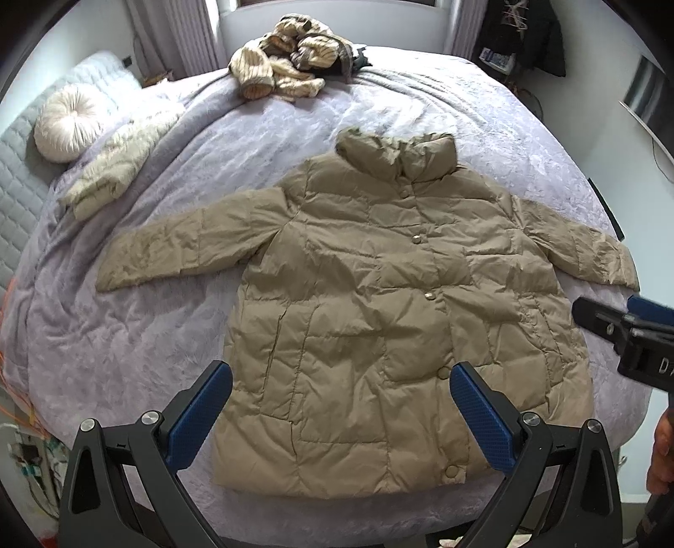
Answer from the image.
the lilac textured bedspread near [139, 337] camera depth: 0.345 m
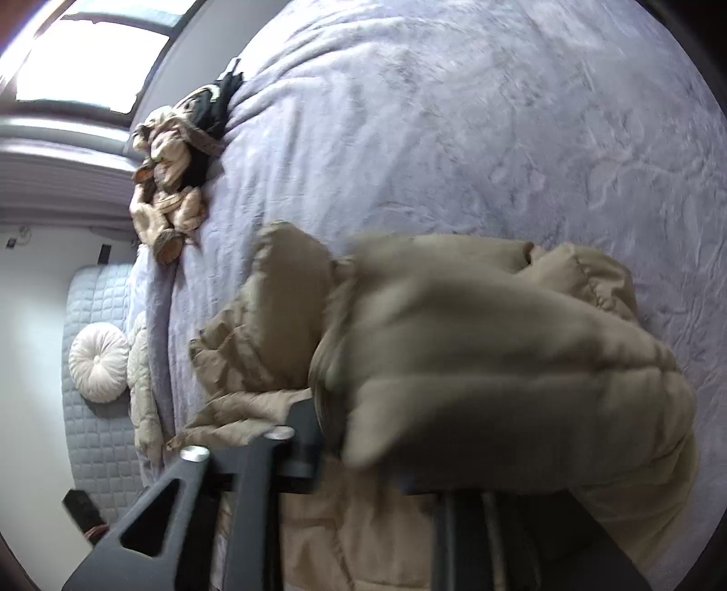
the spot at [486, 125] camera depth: 0.159 m
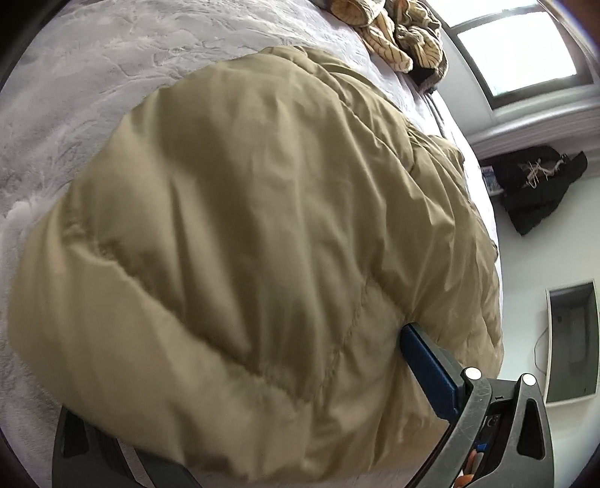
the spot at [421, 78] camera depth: 0.495 m
